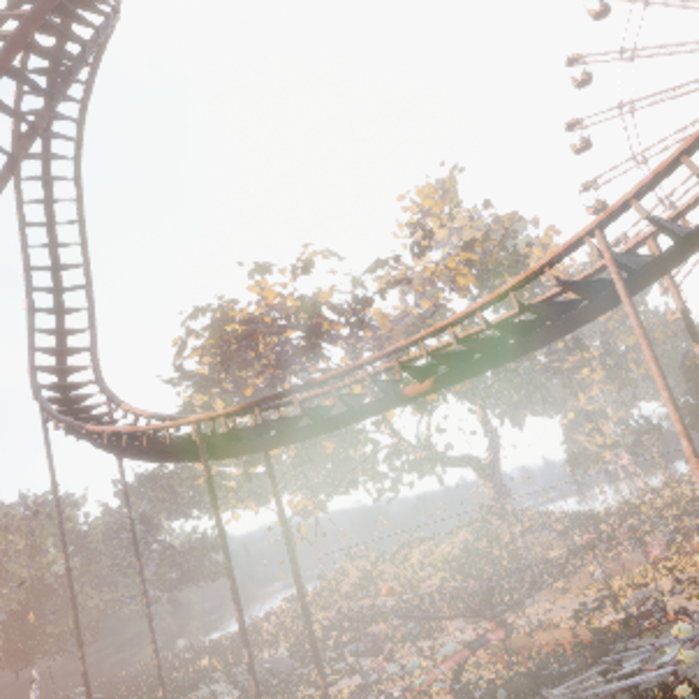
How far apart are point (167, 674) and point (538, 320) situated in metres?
47.3

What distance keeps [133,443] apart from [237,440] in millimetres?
3622

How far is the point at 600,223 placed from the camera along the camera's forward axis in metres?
12.0

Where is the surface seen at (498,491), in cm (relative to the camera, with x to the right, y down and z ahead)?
(1226, 1155, 6166)

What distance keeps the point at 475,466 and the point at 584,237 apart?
50.3 meters

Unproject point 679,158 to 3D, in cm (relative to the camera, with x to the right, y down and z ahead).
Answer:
(502, -293, 1118)

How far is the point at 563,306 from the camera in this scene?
14182mm

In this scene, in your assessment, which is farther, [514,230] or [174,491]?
[174,491]

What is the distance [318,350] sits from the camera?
4948 cm

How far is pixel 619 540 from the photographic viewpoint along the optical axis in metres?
24.4

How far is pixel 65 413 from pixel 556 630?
1870 centimetres

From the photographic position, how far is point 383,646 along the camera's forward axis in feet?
140

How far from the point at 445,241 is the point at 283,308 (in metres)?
24.7

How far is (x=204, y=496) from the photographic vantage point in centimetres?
7515

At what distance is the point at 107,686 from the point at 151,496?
72.3 ft

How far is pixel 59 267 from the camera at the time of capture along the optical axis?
27.8 m

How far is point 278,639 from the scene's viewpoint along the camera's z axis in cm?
4889

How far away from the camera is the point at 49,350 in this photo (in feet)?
87.1

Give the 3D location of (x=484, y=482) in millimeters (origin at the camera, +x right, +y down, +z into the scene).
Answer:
(11199, 10872, 62092)
